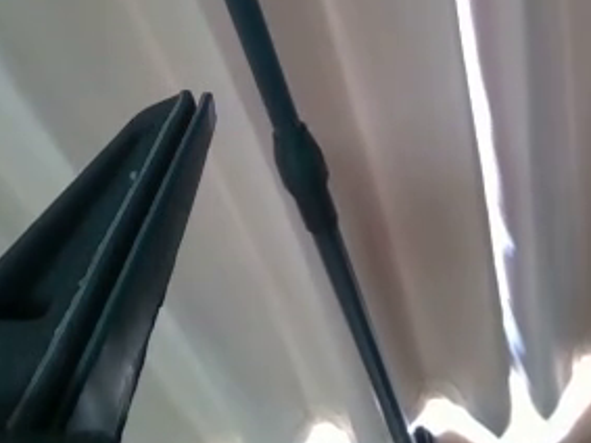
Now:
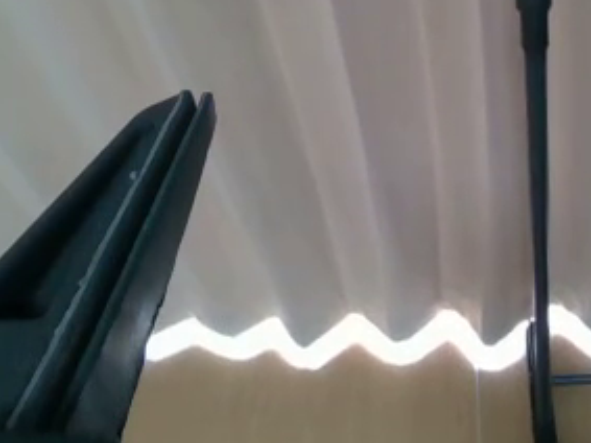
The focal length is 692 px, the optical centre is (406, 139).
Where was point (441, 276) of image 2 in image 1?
[304, 393]
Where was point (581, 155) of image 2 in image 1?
[429, 259]
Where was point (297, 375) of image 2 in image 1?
out of view
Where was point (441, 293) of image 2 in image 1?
[310, 410]
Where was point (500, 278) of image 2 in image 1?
[360, 390]
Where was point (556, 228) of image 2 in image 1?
[421, 328]
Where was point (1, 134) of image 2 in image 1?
out of view
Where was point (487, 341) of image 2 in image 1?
out of view
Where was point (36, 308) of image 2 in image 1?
on the gripper
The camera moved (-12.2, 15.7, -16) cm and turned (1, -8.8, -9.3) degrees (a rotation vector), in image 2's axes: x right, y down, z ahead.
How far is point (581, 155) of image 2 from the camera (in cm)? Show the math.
Same point in image 1: (429, 259)
Lens distortion: small
Corrected for the turn = (429, 259) rotated by (-1, 8.8, 9.3) degrees = (515, 284)
Parallax in y = 284 − 155 = 129 px
Pixels from centre = 284 − 139 = 145 px
Depth = (focal length × move down − pixels from centre × move ahead) ÷ parallax = (692 × 15.7 − 145 × (-16)) ÷ 129 = (10864.4 − (-2320)) ÷ 129 = 13184.4 ÷ 129 = 102.2 cm
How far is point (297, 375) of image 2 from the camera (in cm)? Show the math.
Same point in image 1: out of view, so can't triangulate
Depth ≈ 132.2 cm
